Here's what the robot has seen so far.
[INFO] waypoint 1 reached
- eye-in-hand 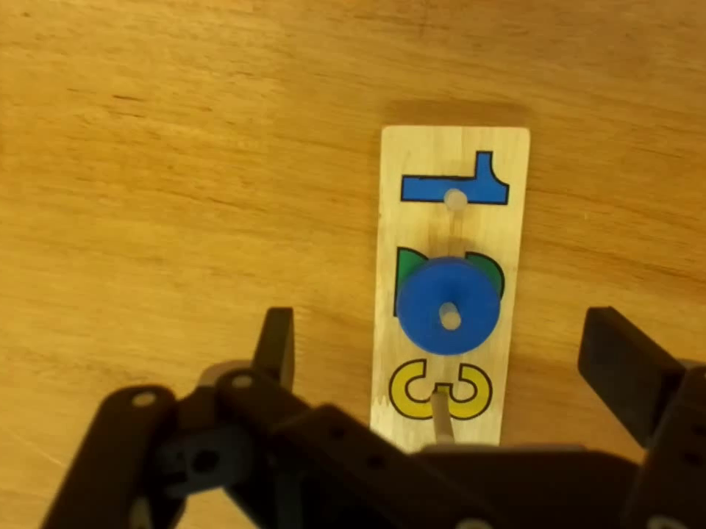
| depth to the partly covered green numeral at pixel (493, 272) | 208 mm |
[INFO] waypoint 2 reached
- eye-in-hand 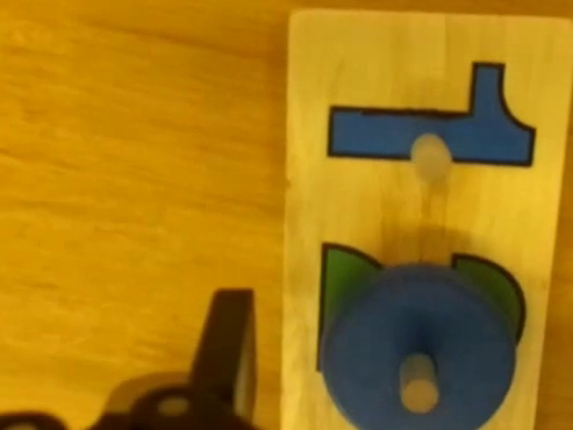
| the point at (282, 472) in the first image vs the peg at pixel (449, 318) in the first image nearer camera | the point at (282, 472) in the first image |
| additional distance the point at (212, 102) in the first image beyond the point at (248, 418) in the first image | 105 mm |
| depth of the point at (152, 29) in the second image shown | 170 mm |
